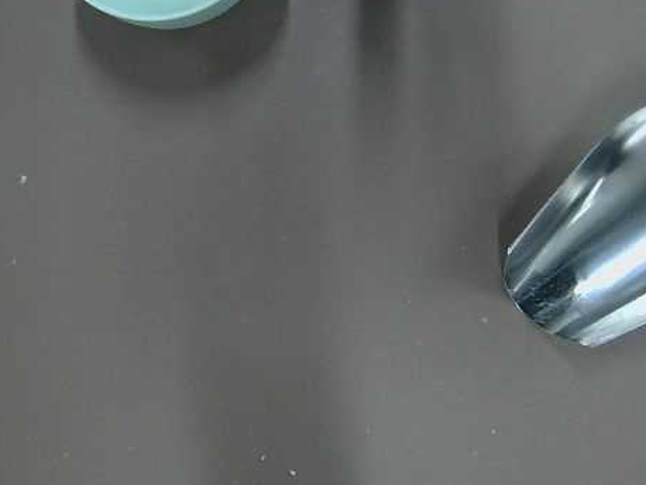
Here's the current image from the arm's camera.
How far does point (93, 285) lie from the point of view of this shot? 395 mm
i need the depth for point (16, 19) 407 mm
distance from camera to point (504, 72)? 384 mm
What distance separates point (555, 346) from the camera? 374 mm
